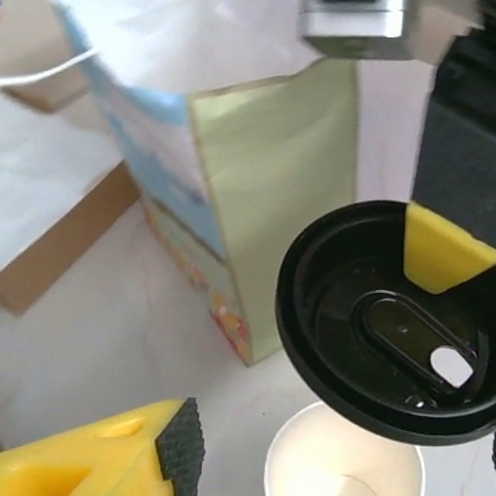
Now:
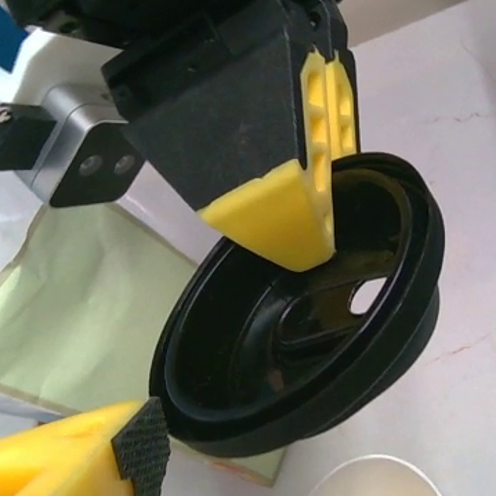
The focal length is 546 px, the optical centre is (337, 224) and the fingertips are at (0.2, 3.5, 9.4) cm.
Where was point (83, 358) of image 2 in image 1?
[251, 177]
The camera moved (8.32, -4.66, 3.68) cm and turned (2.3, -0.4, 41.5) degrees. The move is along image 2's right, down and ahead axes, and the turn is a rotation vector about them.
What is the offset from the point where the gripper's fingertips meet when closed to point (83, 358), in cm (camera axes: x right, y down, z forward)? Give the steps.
Match in image 1: (251, 177)
Lens distortion: small
Corrected for the turn = (251, 177) rotated by (-2.3, 0.4, -41.5) degrees = (253, 264)
Shift in x = 253 - 83 = 170 px
Pixels from centre = 253 - 337 = -84 px
Depth = (focal length · move right - pixels from centre · move ahead) / shift = (546 · 8.32 - (-84) · 3.68) / 170 = (4542.72 - (-309.12)) / 170 = 4851.84 / 170 = 28.5 cm
Right of the camera ≈ -13.4 cm
Down from the camera ≈ 7.1 cm
From the fingertips = (right, down, depth) - fingertips = (-13.4, 7.1, 28.5) - (0.2, 3.5, 9.4) = (-13.6, 3.6, 19.1) cm
If I closed now, would that point be between the fingertips? no
